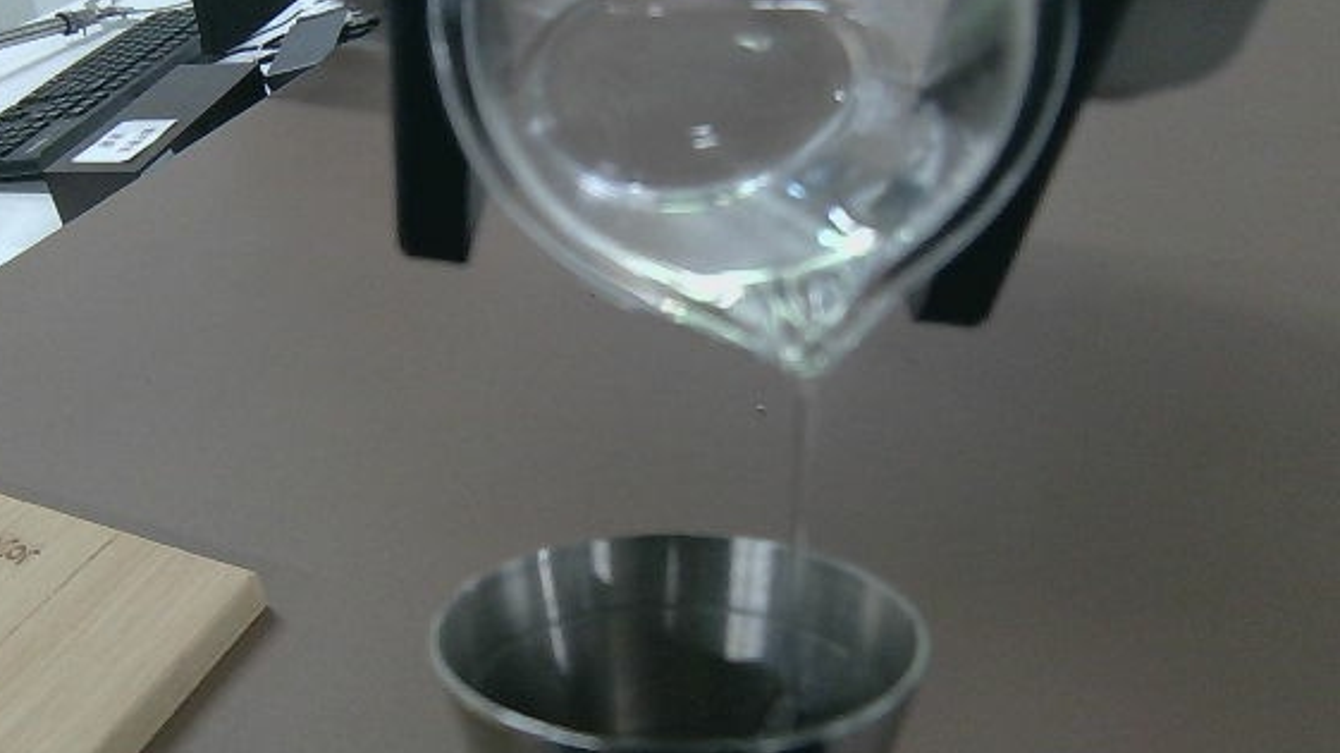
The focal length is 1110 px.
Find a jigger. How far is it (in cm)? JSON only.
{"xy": [679, 701], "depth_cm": 13.1}
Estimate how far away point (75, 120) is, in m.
1.029
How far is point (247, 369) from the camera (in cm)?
52.4
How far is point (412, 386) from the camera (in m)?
0.502
